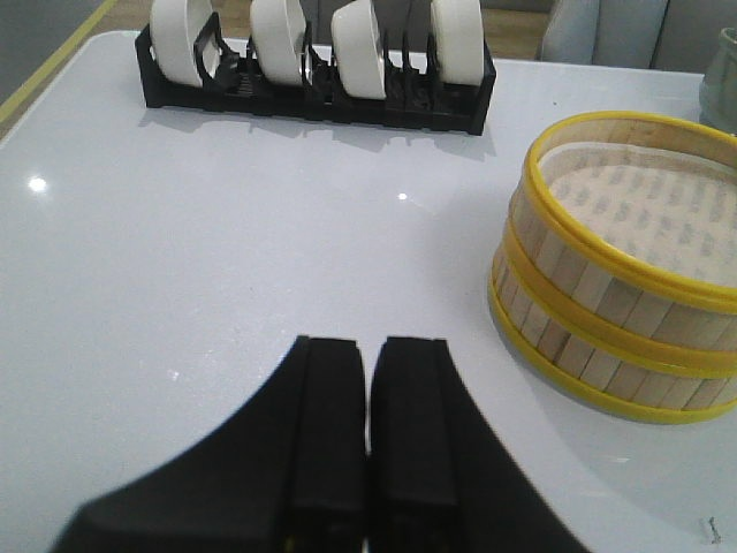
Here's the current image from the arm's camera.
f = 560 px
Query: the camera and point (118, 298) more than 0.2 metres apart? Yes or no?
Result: Yes.
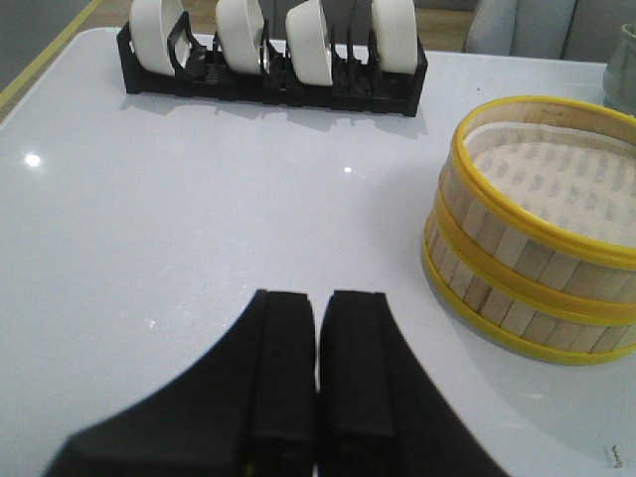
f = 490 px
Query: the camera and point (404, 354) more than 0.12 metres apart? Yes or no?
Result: No.
